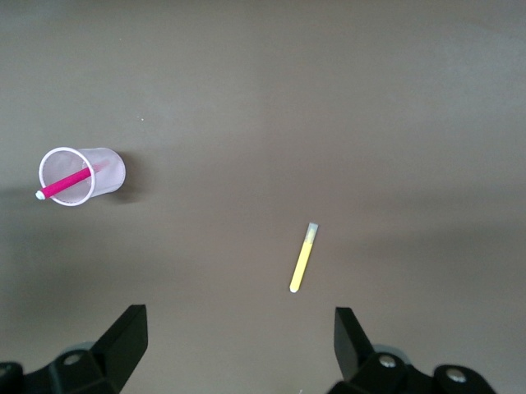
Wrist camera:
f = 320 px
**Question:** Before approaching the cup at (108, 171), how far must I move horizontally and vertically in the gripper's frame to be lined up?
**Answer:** left 0.243 m, then up 0.063 m

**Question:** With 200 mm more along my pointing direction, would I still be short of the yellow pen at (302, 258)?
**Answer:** yes

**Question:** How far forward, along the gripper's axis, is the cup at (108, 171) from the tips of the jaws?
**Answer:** approx. 0.368 m

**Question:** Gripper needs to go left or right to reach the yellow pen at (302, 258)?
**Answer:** right

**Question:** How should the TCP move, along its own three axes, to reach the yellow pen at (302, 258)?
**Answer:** right 0.082 m, then down 0.096 m, then forward 0.398 m

